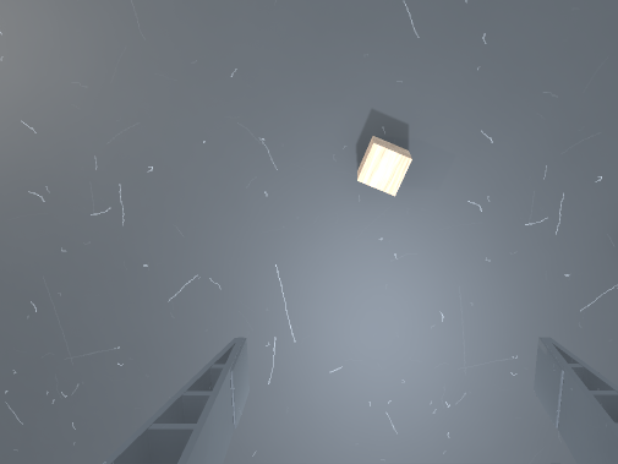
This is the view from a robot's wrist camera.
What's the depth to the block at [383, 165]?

Roughly 39.4 centimeters.

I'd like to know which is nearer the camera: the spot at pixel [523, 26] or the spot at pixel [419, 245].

The spot at pixel [523, 26].

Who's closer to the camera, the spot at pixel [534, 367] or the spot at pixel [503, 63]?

The spot at pixel [503, 63].

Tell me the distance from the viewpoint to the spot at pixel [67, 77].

Roughly 43.1 centimeters.

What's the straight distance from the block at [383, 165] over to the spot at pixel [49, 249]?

Roughly 32.4 centimeters.

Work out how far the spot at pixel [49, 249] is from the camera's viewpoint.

Roughly 49.2 centimeters.

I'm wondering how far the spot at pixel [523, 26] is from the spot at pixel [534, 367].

Roughly 32.5 centimeters.

